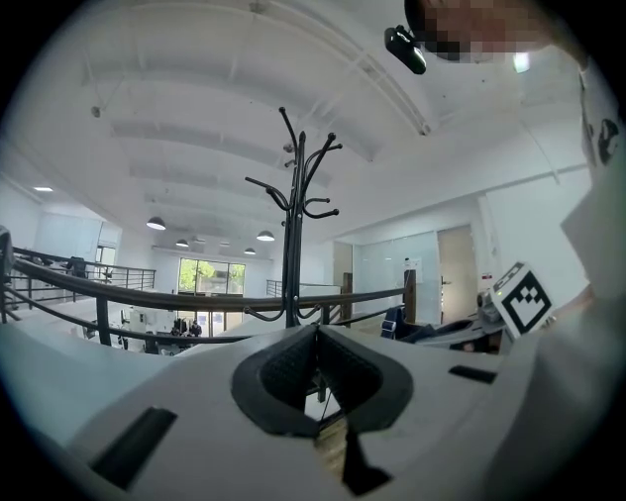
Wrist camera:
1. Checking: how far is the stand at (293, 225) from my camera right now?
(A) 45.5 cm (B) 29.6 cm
(A)
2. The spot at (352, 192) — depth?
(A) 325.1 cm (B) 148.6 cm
(A)
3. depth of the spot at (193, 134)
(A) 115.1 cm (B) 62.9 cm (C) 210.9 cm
(C)
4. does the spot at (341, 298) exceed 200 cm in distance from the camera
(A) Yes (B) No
(B)
